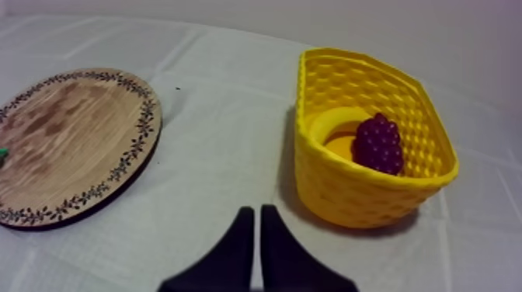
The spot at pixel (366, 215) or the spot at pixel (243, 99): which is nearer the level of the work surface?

The spot at pixel (243, 99)

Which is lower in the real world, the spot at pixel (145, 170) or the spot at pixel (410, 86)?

The spot at pixel (145, 170)

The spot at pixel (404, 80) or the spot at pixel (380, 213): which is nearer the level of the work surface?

The spot at pixel (380, 213)

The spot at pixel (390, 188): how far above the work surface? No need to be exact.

Around 9 cm

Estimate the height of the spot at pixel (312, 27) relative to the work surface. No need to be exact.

Around 4 cm

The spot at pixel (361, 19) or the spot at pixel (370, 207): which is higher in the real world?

The spot at pixel (361, 19)

